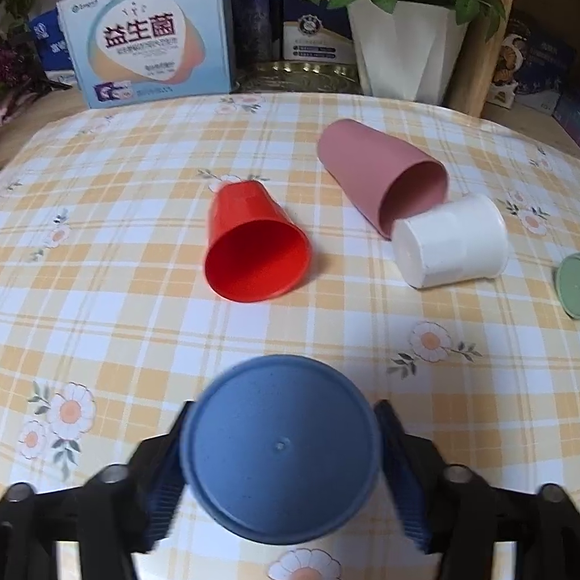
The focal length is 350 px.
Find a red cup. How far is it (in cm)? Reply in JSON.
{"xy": [259, 255], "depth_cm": 24.4}
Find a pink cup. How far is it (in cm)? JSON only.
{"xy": [389, 178], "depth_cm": 21.3}
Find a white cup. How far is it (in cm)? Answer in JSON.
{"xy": [455, 242], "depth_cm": 20.1}
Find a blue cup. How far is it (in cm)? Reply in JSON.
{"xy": [282, 439], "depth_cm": 8.7}
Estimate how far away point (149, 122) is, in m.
0.379
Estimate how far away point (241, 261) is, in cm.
24.0
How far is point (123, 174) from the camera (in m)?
0.318
